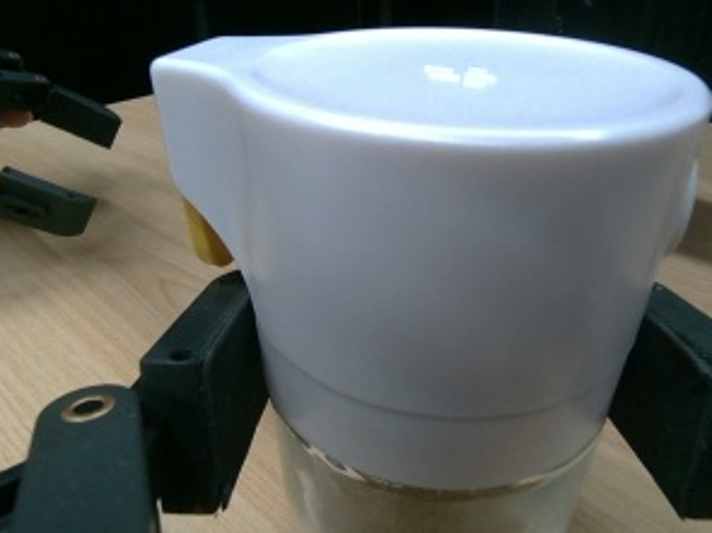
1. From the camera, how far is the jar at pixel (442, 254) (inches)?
Maybe 2.2in.
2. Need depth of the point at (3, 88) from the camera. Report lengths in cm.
The point at (3, 88) sits about 25.2cm away.
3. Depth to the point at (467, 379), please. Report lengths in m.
The camera is 0.064m from the point at (467, 379).
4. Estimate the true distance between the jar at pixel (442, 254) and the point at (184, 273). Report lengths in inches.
About 9.2in apart.
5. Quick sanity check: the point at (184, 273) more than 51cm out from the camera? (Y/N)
N
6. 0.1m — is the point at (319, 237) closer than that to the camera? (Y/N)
Y
